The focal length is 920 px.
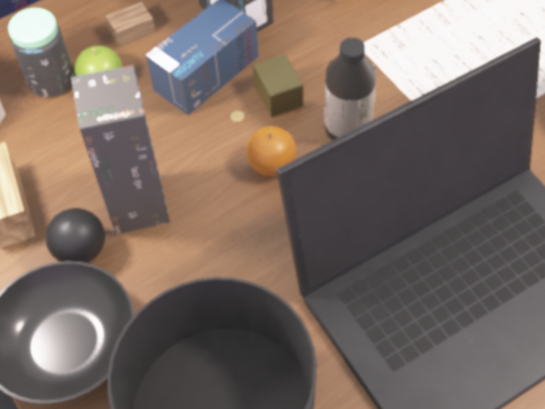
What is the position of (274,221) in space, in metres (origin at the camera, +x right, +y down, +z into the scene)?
(0.002, 0.021, 1.118)

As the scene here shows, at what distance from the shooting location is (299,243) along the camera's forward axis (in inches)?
38.76

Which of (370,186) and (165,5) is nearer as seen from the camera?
(370,186)

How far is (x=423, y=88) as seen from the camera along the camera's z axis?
1.221m

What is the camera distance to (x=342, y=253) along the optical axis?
103.5 centimetres

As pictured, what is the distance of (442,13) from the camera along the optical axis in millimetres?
1294

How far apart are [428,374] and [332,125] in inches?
13.27

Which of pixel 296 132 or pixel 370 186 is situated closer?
pixel 370 186

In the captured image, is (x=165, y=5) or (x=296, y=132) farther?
(x=165, y=5)

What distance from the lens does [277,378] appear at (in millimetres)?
1007

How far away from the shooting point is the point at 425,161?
1009 millimetres

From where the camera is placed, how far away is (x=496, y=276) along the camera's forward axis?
105.2cm

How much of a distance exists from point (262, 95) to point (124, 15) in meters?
0.233

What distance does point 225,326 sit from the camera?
3.402 ft

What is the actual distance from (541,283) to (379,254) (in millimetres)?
189

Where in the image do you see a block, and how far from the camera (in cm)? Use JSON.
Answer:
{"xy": [278, 86], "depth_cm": 117.3}

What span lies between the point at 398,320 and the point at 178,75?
40.7 centimetres

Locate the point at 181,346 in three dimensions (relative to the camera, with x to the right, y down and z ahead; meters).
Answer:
(-0.100, 0.156, 1.031)
